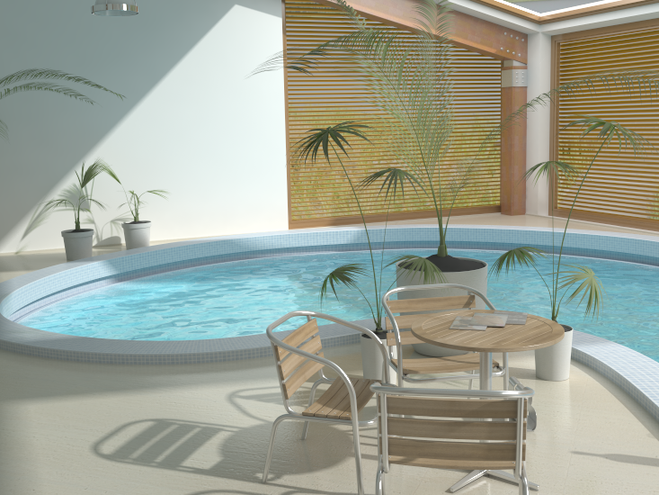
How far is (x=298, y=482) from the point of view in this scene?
12.5 ft

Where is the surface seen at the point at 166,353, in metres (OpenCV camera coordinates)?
(-1.17, 0.76, 5.70)

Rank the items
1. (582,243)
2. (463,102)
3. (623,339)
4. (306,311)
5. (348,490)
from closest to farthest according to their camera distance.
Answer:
(348,490) → (306,311) → (623,339) → (582,243) → (463,102)

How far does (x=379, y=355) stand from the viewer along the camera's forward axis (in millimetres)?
5065

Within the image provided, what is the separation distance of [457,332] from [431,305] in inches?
36.7

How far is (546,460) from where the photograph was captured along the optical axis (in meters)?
4.01

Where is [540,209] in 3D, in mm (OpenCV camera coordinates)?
(3597, -652, 13676)

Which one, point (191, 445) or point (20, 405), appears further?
point (20, 405)

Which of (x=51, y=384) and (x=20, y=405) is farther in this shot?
(x=51, y=384)

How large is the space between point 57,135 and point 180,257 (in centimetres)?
243

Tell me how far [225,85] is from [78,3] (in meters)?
2.34

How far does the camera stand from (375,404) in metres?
4.83

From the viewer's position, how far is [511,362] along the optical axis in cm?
561

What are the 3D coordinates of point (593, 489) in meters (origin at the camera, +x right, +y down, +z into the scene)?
(1.21, 1.10, 3.69)

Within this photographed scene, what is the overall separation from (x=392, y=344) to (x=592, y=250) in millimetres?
7342

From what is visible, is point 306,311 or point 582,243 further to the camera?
point 582,243

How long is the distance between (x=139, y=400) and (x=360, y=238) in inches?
287

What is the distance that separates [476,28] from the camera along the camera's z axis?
42.8 feet

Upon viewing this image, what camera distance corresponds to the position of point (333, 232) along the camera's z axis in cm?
1190

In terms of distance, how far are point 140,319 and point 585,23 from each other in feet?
27.1

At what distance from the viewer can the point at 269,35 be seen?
39.3 ft

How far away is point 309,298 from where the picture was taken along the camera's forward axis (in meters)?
8.92

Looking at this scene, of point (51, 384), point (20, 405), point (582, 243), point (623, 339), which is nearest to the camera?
point (20, 405)
